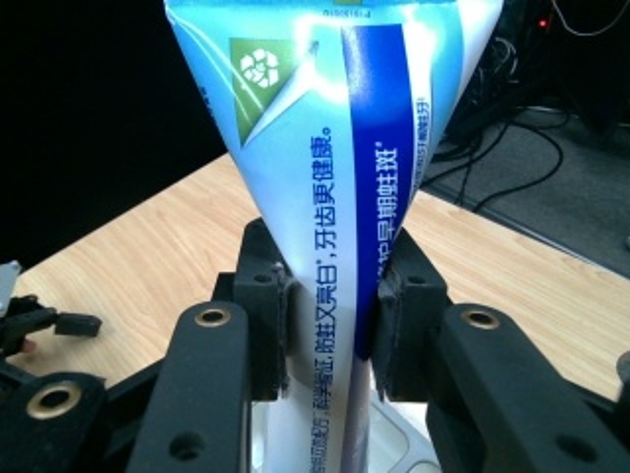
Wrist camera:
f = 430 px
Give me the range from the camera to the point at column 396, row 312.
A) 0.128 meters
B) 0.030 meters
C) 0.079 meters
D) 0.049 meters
C
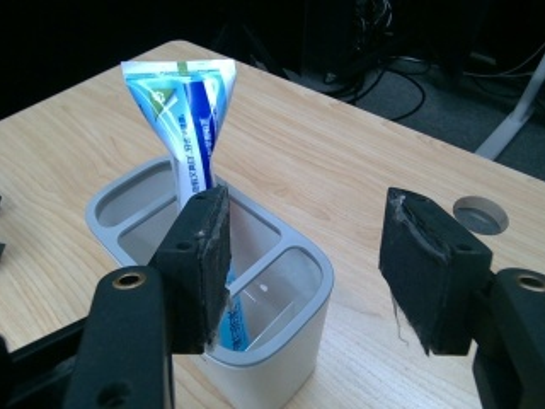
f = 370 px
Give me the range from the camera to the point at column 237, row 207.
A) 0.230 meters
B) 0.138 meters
A
